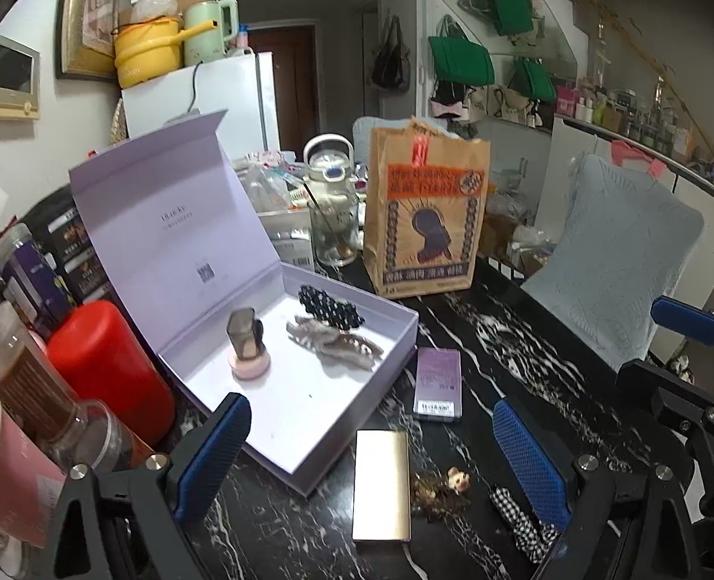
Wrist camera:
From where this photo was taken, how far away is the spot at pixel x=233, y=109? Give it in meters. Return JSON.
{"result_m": 0.837}
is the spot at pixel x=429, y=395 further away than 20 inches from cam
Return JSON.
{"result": false}
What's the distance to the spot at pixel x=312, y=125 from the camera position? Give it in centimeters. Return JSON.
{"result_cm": 357.8}
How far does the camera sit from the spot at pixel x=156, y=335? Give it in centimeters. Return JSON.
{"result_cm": 30.8}
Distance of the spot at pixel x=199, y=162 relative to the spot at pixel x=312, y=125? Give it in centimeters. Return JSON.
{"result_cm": 377.2}
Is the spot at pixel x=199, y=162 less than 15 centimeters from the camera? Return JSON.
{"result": false}
